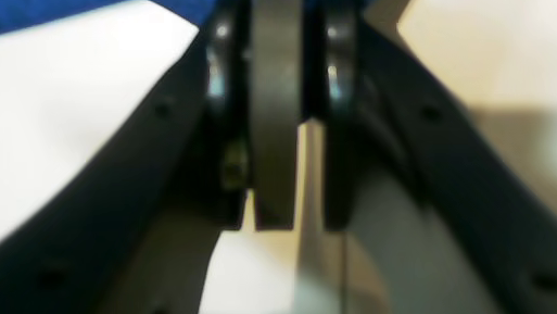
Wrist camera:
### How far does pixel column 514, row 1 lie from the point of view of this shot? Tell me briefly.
Depth: 12.5 cm.

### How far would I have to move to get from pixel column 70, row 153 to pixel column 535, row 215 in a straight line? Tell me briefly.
Roughly 14.7 cm in a straight line.

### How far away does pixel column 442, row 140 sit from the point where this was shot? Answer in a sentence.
The depth is 7.7 cm.

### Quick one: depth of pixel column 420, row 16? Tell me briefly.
Around 13.3 cm.

